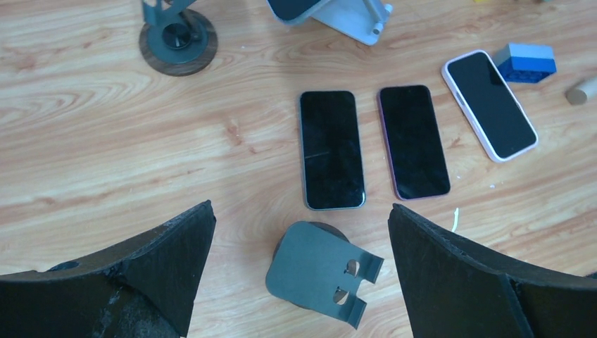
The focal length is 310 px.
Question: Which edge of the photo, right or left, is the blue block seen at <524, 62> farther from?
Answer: left

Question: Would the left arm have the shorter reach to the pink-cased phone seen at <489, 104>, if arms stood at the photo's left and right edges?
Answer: no

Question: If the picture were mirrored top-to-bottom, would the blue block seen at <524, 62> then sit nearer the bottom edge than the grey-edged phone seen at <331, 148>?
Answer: yes

